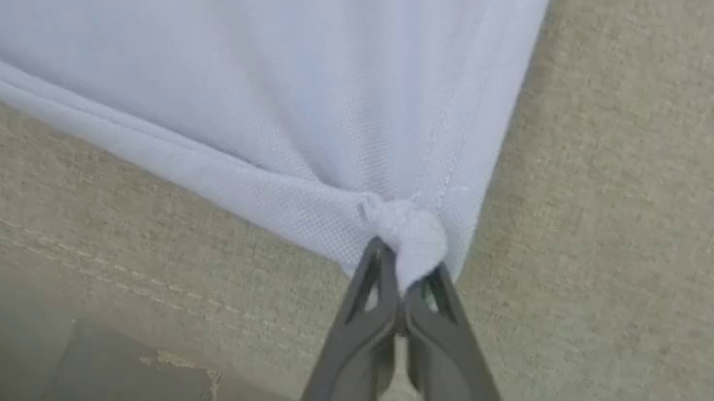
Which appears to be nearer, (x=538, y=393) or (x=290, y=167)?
(x=290, y=167)

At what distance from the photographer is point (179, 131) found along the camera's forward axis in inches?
5.50

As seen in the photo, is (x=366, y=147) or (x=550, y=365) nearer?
(x=366, y=147)

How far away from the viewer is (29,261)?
0.525ft

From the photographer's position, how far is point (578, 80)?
5.83 inches

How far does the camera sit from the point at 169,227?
0.529 feet

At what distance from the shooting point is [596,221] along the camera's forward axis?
0.15m

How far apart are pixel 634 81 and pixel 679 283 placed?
7.0 centimetres

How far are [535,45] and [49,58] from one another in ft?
0.48

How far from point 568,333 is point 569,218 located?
0.128ft

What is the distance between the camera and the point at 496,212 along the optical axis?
151 millimetres

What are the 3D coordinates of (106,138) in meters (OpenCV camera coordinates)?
(-0.067, -0.017, 0.134)

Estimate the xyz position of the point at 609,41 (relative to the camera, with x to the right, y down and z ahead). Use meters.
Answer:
(0.083, -0.052, 0.148)

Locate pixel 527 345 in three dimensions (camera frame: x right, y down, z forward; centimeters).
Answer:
(5.7, 4.8, 15.6)

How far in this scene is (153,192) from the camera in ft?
0.53

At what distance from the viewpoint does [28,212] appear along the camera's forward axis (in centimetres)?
16.0

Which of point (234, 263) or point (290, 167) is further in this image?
point (234, 263)

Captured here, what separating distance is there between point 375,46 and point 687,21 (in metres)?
0.11

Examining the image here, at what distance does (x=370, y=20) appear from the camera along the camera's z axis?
0.450 ft

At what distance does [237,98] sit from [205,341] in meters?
0.08

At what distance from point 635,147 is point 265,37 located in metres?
0.12
